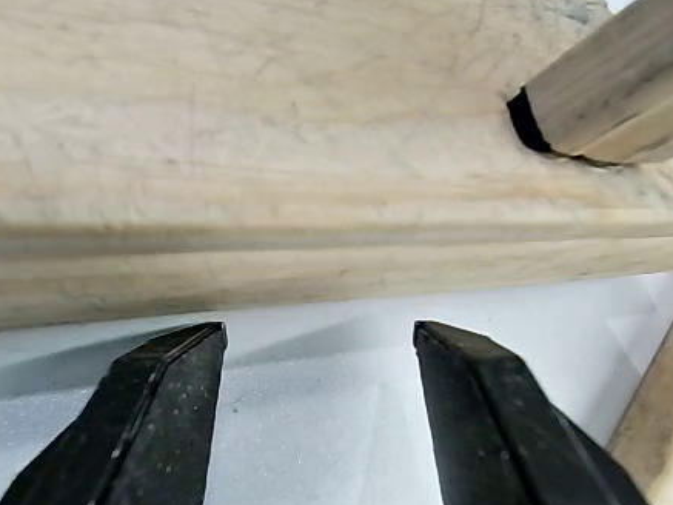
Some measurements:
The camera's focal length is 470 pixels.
the spot at column 658, row 468 observed depth - 4.2 inches
the spot at column 361, row 468 range from camera - 4.0 inches
estimated 3D distance, the spot at column 6, row 16 to the spot at column 361, row 468 - 4.2 inches
depth of the spot at column 382, row 190 - 3.4 inches
line length the spot at column 139, row 127 to the spot at column 59, row 10 - 1.1 inches
